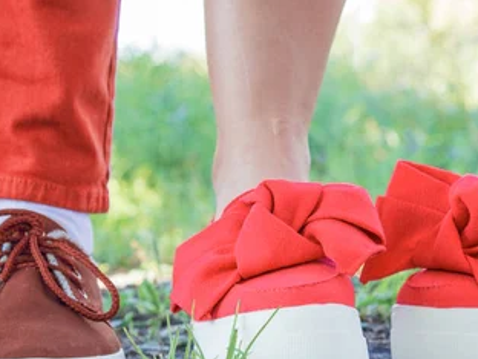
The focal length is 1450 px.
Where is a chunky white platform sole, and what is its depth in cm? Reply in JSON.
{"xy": [291, 350], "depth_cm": 80.3}
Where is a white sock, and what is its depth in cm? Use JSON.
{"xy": [52, 214], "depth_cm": 92.8}
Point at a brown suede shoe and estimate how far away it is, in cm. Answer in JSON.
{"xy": [36, 319], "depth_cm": 85.6}
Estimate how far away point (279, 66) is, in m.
0.894
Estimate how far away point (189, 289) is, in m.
0.868
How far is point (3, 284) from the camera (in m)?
0.878
